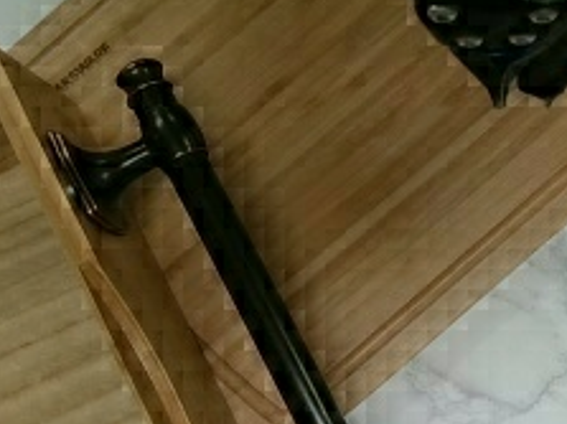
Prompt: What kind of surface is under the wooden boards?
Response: The boards are on a white surface with grey marble-like veins.

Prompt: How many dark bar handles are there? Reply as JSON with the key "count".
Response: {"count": 1}

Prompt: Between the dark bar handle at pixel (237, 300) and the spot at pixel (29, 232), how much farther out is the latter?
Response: 3.3 inches.

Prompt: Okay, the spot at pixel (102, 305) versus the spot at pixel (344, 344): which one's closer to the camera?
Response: The spot at pixel (102, 305).

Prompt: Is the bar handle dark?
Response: Yes, the bar handle is dark, nearly black.

